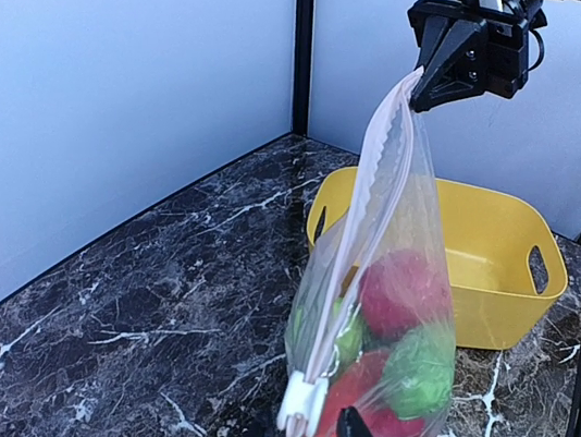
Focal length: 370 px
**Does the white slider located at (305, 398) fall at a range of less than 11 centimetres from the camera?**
yes

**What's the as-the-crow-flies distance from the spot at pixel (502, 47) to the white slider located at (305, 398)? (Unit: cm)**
approx 28.0 centimetres

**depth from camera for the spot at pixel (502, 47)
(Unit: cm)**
The depth is 23.3 centimetres.

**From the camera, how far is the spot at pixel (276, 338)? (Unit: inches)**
Maybe 16.6 inches.

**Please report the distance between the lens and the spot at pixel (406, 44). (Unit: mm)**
It's roughly 699 millimetres from the lens.

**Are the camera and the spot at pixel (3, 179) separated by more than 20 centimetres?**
yes

